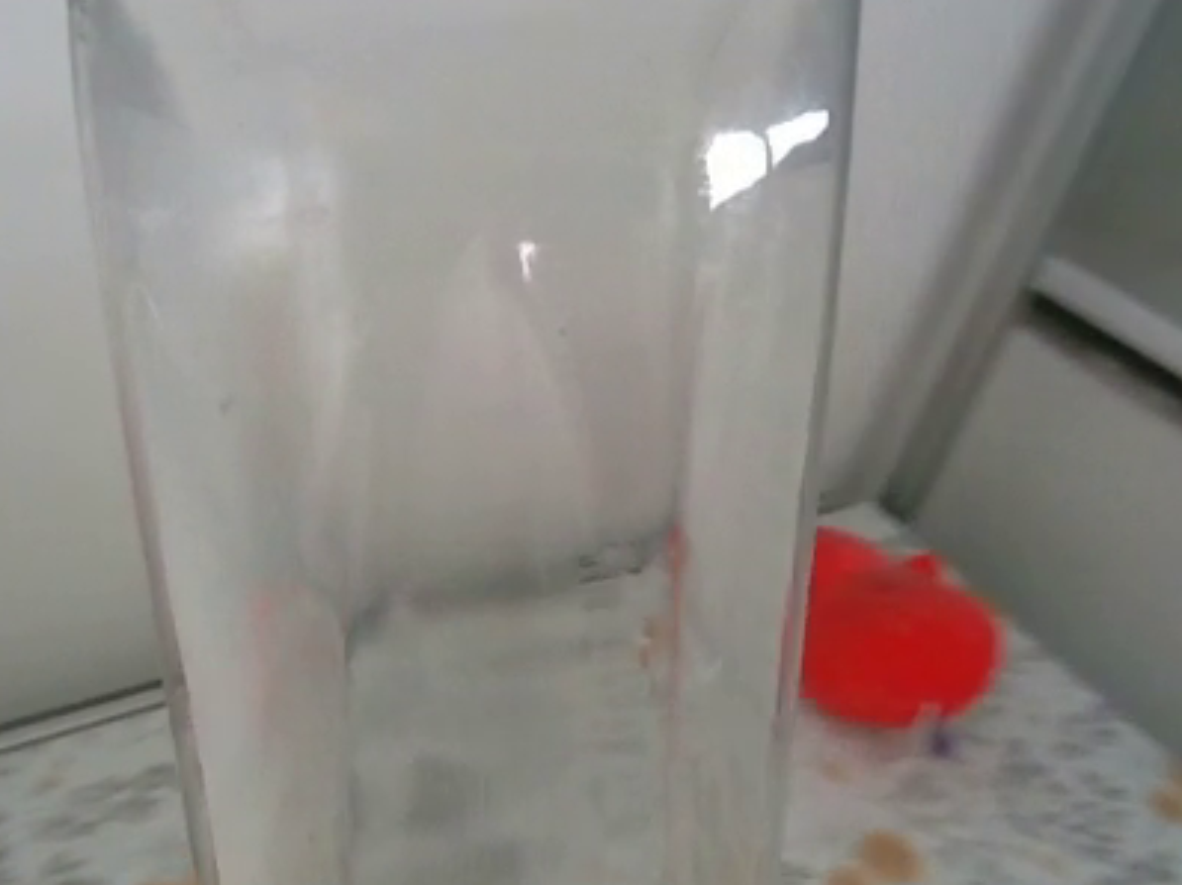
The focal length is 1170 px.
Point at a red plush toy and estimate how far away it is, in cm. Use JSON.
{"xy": [904, 645], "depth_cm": 72.0}
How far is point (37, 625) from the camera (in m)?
0.680
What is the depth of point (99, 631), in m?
0.708
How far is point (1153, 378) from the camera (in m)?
0.877
